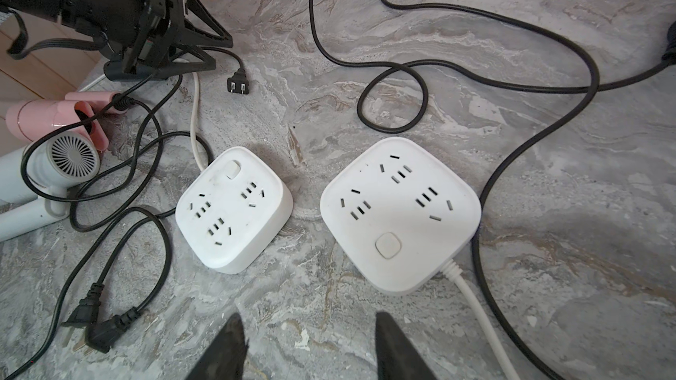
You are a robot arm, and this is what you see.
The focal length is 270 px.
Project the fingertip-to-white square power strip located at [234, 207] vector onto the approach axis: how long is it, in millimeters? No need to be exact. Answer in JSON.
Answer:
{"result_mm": 148}
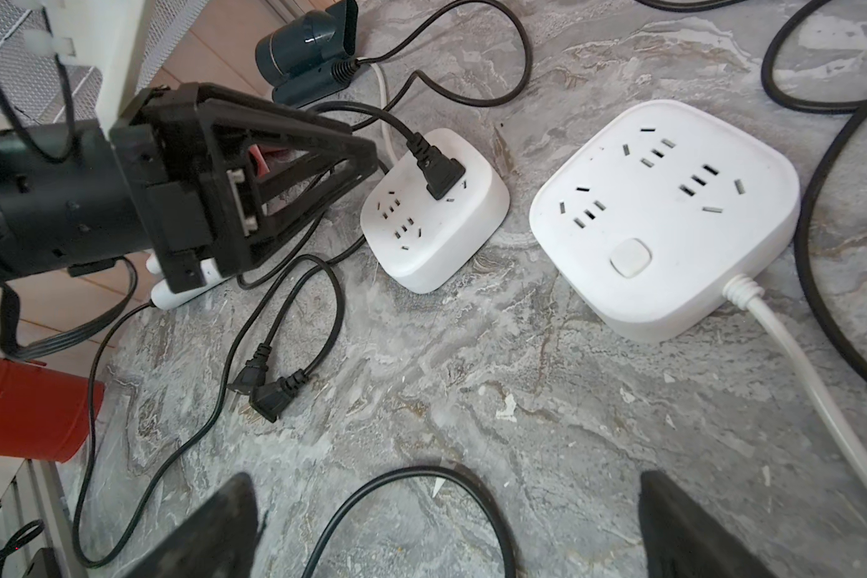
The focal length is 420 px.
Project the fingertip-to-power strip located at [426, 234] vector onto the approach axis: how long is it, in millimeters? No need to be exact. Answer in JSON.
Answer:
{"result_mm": 189}
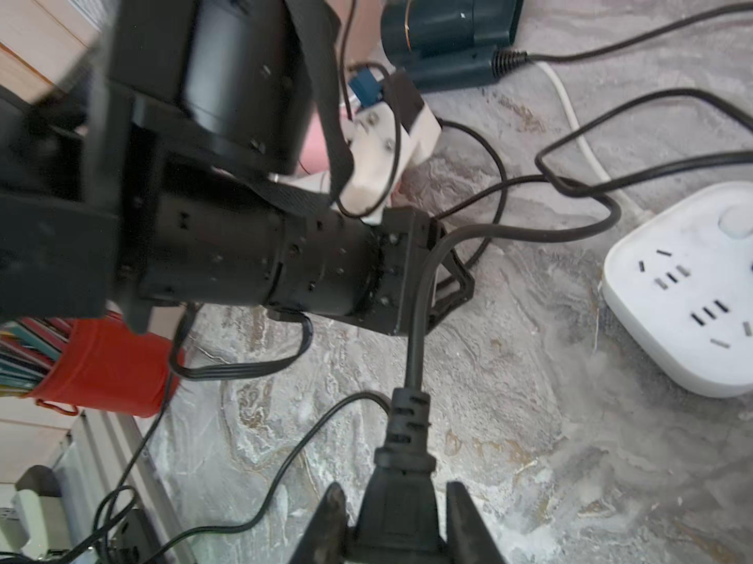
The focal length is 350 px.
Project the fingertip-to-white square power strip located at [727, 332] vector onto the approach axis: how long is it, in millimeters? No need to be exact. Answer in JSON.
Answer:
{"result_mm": 91}
